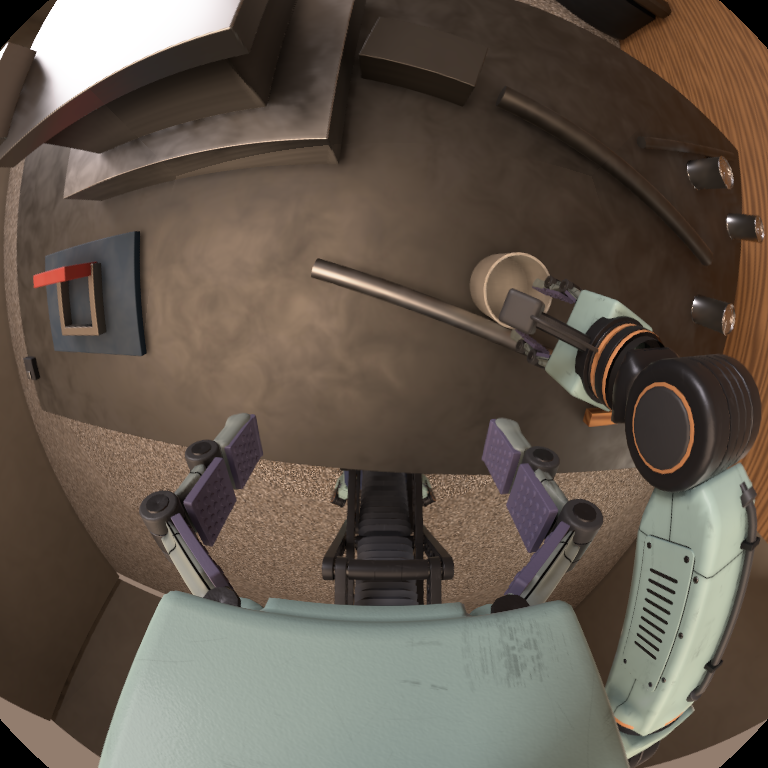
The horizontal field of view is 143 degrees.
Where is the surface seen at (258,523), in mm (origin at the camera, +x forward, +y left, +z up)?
(1712, 801, -891)

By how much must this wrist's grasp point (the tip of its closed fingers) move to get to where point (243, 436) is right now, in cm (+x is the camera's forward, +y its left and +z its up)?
(-2.1, 5.3, 0.3)

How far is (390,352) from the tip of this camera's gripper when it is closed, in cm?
28.1

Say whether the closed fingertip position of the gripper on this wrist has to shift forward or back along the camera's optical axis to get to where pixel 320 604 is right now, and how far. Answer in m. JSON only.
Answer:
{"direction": "back", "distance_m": 0.092}

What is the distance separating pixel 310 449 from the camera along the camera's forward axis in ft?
1.54

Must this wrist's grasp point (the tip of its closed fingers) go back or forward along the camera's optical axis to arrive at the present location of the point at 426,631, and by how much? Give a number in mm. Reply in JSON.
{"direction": "back", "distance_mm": 100}

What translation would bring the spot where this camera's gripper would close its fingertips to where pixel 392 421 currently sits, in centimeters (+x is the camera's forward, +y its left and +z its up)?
(31.3, -1.8, -3.1)

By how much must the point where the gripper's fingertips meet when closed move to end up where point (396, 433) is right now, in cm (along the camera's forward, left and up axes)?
(32.1, -2.4, -5.0)

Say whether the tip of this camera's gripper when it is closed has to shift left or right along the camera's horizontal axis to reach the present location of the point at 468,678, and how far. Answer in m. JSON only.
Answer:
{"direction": "right", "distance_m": 0.018}

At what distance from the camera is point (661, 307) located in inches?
14.87

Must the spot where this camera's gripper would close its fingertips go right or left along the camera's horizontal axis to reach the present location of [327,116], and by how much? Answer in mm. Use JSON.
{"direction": "left", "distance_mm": 50}

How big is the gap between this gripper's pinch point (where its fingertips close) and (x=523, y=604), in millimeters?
101

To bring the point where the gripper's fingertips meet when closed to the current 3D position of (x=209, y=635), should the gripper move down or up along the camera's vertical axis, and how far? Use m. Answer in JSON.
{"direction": "down", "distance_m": 0.016}

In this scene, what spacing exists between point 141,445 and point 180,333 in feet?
5.60

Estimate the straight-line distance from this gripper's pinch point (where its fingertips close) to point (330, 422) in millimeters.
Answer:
323

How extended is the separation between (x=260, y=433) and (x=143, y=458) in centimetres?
178.4

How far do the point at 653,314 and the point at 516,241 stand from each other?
30.7 cm

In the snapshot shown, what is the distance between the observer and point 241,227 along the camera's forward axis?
0.34m

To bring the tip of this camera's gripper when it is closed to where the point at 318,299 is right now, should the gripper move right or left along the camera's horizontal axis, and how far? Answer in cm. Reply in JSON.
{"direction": "left", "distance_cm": 7.9}

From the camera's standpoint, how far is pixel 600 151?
0.26 metres
